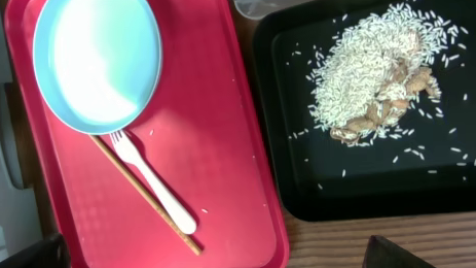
Tell the distance of the fingers tips to the white fork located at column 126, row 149.
Something like 31.7 cm.
